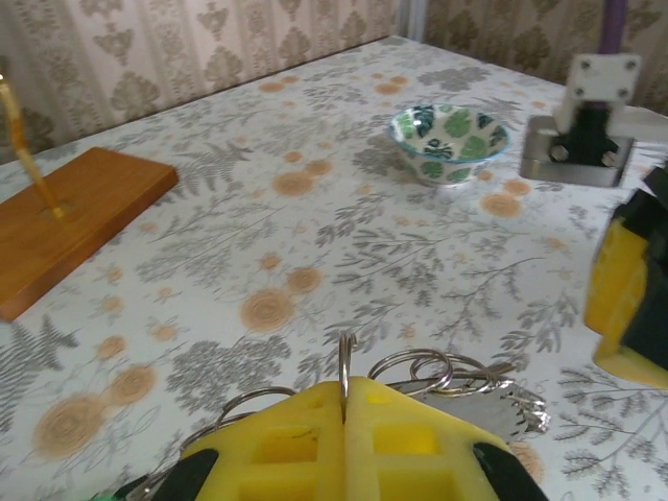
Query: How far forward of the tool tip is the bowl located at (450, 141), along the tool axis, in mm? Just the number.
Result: 410
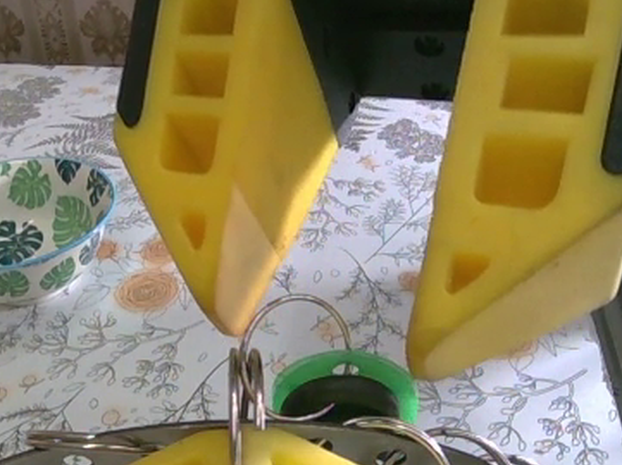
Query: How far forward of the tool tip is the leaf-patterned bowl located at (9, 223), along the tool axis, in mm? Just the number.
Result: 332
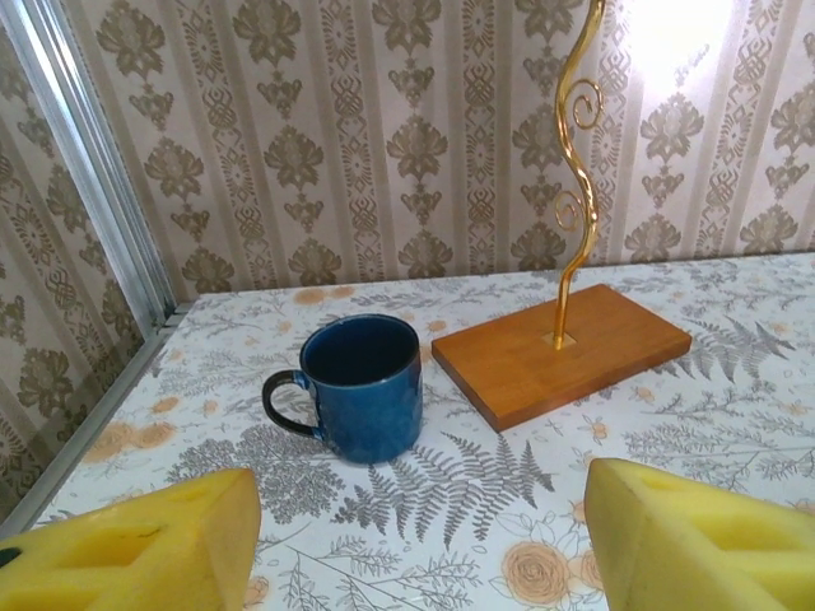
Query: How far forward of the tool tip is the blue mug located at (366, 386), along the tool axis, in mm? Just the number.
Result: 205
